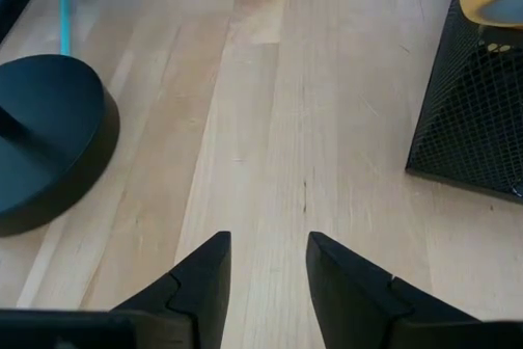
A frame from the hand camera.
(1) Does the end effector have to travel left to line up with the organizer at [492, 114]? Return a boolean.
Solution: false
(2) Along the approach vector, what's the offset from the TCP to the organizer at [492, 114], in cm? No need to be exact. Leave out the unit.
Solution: 5
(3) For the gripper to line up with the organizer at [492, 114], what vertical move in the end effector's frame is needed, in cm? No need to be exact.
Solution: up: 4
